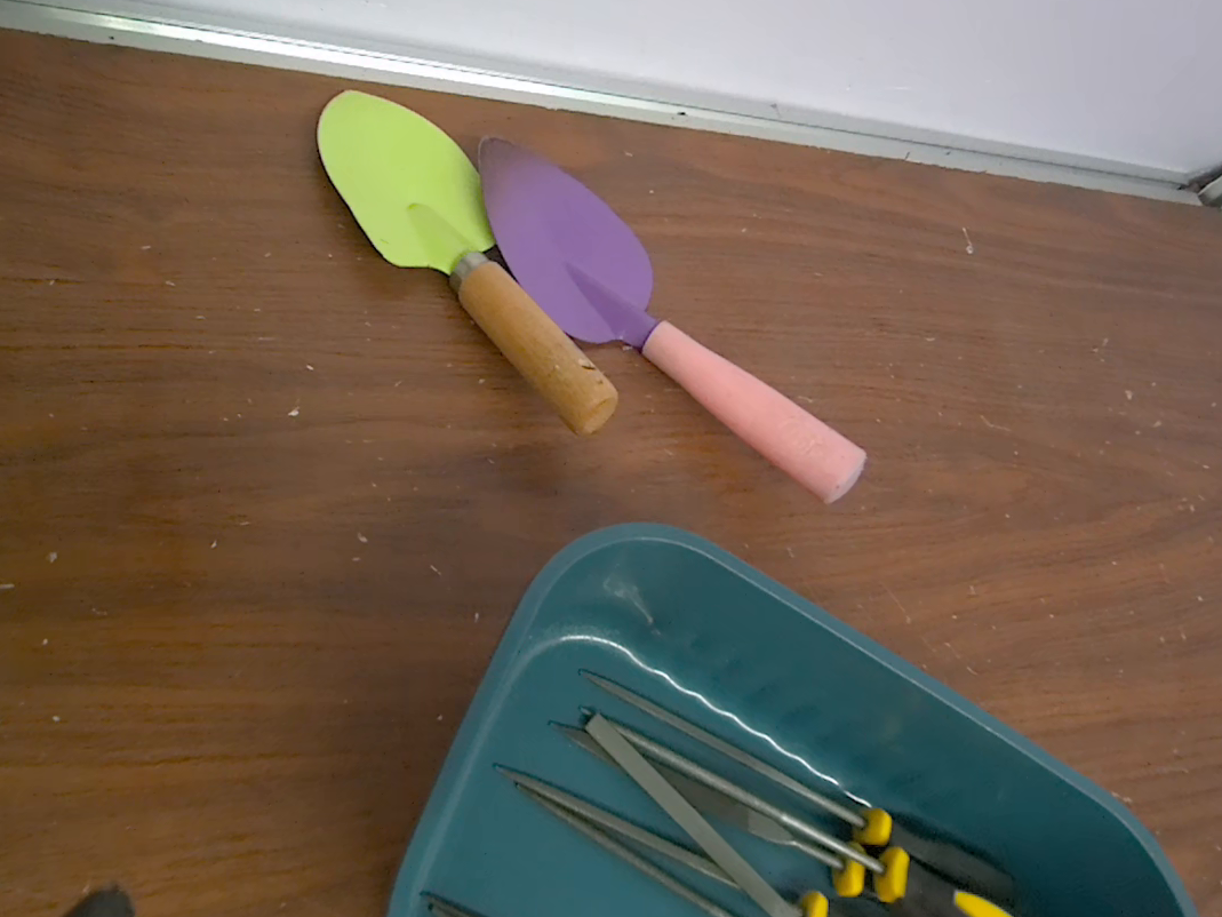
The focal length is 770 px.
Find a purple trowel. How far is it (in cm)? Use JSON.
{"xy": [581, 262], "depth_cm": 35.6}
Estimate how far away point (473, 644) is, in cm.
27.6
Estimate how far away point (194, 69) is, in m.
0.343
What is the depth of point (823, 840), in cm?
27.1
